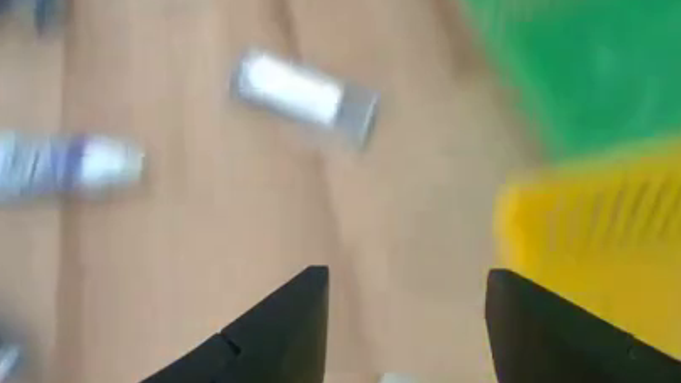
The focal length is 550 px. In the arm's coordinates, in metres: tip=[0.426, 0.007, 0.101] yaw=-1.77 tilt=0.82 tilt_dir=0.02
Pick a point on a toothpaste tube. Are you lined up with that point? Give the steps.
Toothpaste tube: pixel (39, 166)
Spot straight below the gripper: (460, 362)
Offset right in the image ~ -0.205 m
Offset up in the image ~ 0.101 m
Image right, in the arm's axes = (cos(yaw), sin(yaw)) = (cos(-1.77), sin(-1.77)) = (-0.198, -0.980)
Image up, in the arm's axes = (-sin(yaw), cos(yaw)) = (0.980, -0.198)
Move = offset right * image right + offset up * image up = -0.205 * (-0.198, -0.980) + 0.101 * (0.980, -0.198) = (0.140, 0.181) m
New position = tip + move = (0.426, 0.007) + (0.140, 0.181) = (0.566, 0.188) m
Length of the move = sqrt(0.140**2 + 0.181**2) = 0.229 m
Lined up (within 0.02 m)? 0.229 >= 0.02, so no
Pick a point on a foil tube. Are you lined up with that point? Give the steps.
Foil tube: pixel (278, 86)
Spot straight below the gripper: (460, 362)
Offset right in the image ~ -0.079 m
Offset up in the image ~ 0.133 m
Image right, in the arm's axes = (cos(yaw), sin(yaw)) = (cos(-1.77), sin(-1.77)) = (-0.198, -0.980)
Image up, in the arm's axes = (-sin(yaw), cos(yaw)) = (0.980, -0.198)
Move = offset right * image right + offset up * image up = -0.079 * (-0.198, -0.980) + 0.133 * (0.980, -0.198) = (0.146, 0.051) m
New position = tip + move = (0.426, 0.007) + (0.146, 0.051) = (0.572, 0.058) m
Length of the move = sqrt(0.146**2 + 0.051**2) = 0.155 m
Lined up (within 0.02 m)? 0.155 >= 0.02, so no
